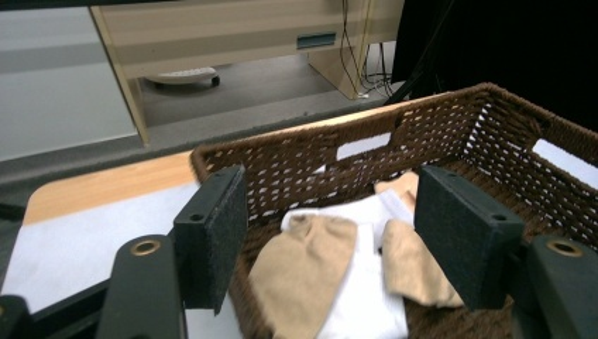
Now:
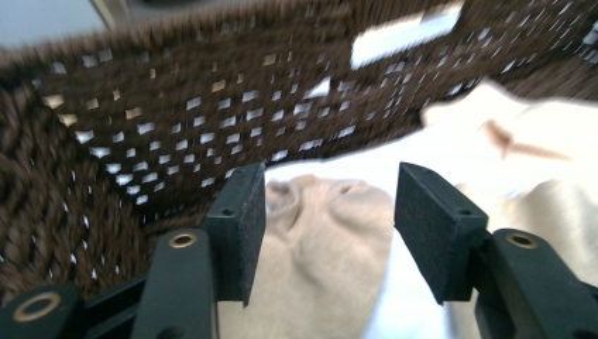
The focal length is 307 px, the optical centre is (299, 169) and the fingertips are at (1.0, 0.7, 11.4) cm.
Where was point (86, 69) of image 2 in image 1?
[227, 155]
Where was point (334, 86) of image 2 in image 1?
[327, 168]
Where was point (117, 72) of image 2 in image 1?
[237, 157]
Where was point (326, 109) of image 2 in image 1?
[323, 180]
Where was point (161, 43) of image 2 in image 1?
[259, 146]
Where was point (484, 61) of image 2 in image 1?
[406, 160]
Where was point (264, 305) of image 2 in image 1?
[292, 272]
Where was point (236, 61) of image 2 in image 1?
[285, 154]
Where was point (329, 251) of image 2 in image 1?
[325, 244]
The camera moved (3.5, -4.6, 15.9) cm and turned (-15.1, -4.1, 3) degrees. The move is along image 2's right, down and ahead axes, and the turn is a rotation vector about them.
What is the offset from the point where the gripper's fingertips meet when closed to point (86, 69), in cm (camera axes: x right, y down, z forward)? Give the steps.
In image 1: (227, 155)
Lens distortion: small
Without the rotation = (227, 155) rotated by (15.1, 4.1, -3) degrees = (244, 75)
Disparity in x = 244 - 86 = 158 px
Pixels from centre = 244 - 299 = -55 px
Depth = (focal length · move right - pixels from centre · move ahead) / disparity = (307 · 3.5 - (-55) · 15.9) / 158 = (1074.5 - (-874.5)) / 158 = 1949 / 158 = 12.3 cm
Right of the camera = (x - centre x) · depth / focal length = (86 - 299) · 12.3 / 307 = -8.5 cm
Down from the camera = (y - centre y) · depth / focal length = (69 - 169) · 12.3 / 307 = -4.0 cm
Offset = (right, down, depth) - fingertips = (-8.5, -4.0, 12.3) - (1.0, 0.7, 11.4) = (-9.5, -4.7, 0.9) cm
Between the fingers? no
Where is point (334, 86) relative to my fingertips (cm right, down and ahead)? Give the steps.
In image 1: (327, 168)
Lens distortion: small, but the shift is too small to rely on once the turn is undone
Depth by eye ≈ 17.8 cm
Right of the camera = (x - centre x) · depth / focal length = (334 - 299) · 17.8 / 307 = 2.0 cm
Down from the camera = (y - centre y) · depth / focal length = (86 - 169) · 17.8 / 307 = -4.8 cm
Offset = (right, down, depth) - fingertips = (2.0, -4.8, 17.8) - (1.0, 0.7, 11.4) = (1.0, -5.5, 6.4) cm
Between the fingers? no
